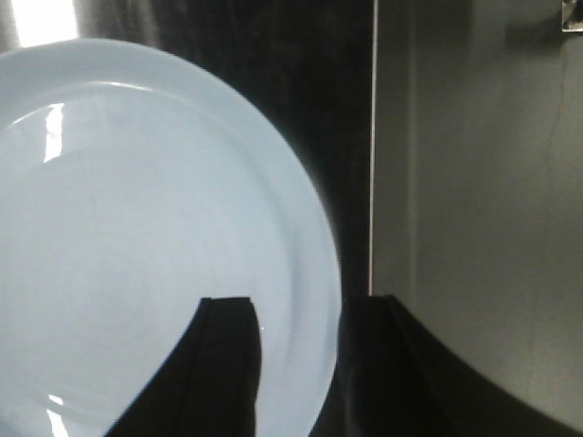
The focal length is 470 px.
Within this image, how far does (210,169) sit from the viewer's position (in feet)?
0.61

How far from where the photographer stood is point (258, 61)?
0.18 m

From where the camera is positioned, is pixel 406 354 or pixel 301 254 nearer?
pixel 406 354

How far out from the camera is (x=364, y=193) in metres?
0.18

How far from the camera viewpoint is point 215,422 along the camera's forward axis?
0.245 ft

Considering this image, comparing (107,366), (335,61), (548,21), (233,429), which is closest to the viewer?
(233,429)

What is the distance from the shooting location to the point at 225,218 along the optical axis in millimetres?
188

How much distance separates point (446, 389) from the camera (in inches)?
3.01

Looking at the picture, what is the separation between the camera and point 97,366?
7.77 inches

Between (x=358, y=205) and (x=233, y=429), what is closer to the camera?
(x=233, y=429)

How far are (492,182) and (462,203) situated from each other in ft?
0.24

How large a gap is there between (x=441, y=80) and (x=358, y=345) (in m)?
0.93

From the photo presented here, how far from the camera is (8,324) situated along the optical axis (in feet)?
0.65

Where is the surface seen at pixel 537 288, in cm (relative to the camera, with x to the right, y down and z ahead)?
(50.4, 14.5, 97.8)

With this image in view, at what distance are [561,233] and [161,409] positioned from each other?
3.486 feet

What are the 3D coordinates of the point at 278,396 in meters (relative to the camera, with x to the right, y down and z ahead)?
(-0.005, 0.069, 0.185)

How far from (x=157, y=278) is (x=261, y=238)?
46 millimetres

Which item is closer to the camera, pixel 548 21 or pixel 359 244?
pixel 359 244

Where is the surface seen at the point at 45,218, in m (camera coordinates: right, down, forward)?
(-0.100, 0.000, 0.192)

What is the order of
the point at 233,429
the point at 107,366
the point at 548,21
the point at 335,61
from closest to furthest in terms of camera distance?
the point at 233,429 → the point at 335,61 → the point at 107,366 → the point at 548,21

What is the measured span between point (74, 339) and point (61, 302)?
1.6 cm

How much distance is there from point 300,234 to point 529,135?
3.008 feet

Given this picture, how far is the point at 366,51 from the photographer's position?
0.573ft
